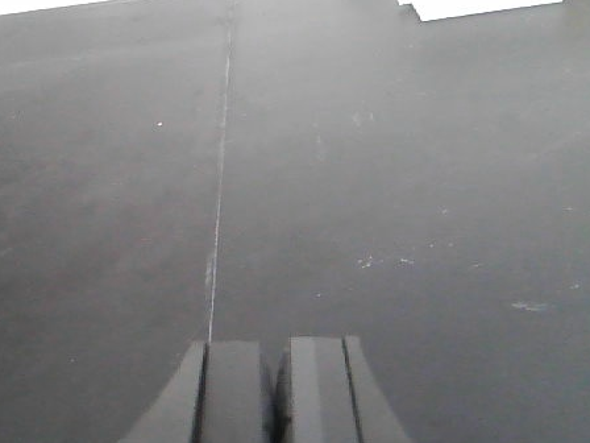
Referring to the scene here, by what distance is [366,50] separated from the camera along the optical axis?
56.4 cm

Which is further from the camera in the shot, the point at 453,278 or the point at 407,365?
the point at 453,278

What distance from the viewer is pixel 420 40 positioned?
56.6 cm

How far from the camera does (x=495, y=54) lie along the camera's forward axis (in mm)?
525

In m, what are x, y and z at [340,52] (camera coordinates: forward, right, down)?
(0.568, 0.040, -0.149)

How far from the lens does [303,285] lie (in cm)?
32.8

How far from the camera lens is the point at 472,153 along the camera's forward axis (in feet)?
1.348

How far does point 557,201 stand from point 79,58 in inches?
18.50

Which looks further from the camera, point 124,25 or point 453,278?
point 124,25

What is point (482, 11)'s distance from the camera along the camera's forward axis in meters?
0.599

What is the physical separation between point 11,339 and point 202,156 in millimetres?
182

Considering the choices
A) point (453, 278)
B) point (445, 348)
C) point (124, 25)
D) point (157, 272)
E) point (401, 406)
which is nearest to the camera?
point (401, 406)

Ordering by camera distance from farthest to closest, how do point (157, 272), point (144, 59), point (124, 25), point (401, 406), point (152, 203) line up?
point (124, 25), point (144, 59), point (152, 203), point (157, 272), point (401, 406)

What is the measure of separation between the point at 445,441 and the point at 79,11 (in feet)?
2.240

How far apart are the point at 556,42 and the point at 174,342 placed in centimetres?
40.2

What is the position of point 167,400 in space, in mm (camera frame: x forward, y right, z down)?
(94, -19, 26)

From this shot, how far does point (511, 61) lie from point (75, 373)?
1.299ft

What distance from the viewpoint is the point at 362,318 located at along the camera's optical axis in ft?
1.001

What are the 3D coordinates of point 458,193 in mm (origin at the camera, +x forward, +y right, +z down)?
(378, 95, -16)

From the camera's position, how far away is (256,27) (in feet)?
2.115

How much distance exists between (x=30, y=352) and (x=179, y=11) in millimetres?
501

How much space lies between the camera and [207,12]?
702 mm

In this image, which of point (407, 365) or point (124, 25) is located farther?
point (124, 25)
